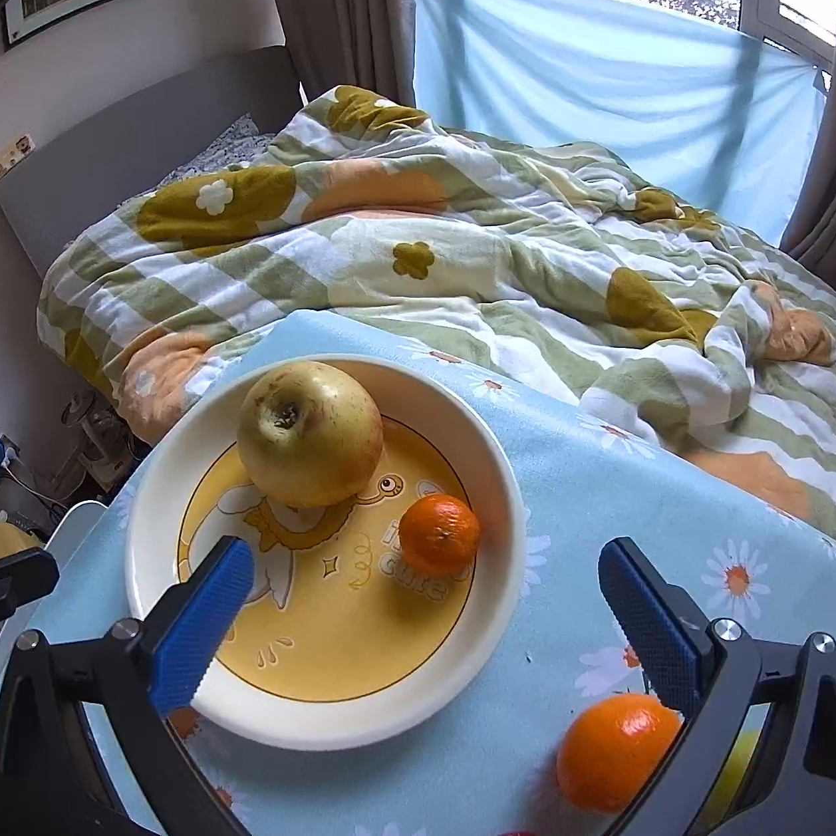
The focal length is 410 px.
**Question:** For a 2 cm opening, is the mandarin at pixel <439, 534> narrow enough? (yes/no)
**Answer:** no

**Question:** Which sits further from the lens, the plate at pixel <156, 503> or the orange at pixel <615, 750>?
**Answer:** plate

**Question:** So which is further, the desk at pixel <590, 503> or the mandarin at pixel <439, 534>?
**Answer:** desk

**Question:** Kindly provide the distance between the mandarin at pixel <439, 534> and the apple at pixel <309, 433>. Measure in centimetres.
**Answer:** 6.9

